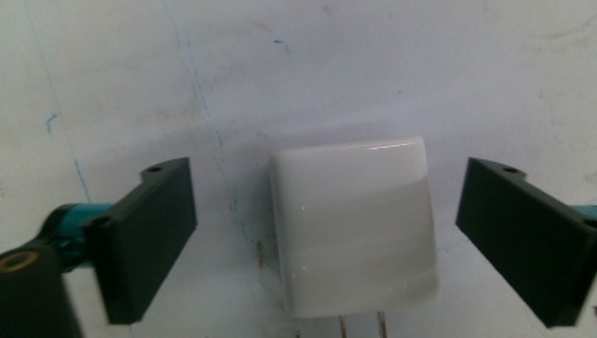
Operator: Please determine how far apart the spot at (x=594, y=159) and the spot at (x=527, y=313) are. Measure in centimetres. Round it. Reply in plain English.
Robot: I'd say 6 cm.
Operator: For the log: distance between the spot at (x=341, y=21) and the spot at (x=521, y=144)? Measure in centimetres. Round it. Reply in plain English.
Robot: They're about 8 cm apart.
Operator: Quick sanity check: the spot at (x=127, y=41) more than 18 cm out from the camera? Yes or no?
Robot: No
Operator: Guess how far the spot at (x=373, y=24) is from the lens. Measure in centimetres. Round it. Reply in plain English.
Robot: The camera is 11 cm from the spot at (x=373, y=24).
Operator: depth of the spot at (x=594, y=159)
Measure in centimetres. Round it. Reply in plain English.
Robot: It's about 11 cm away.
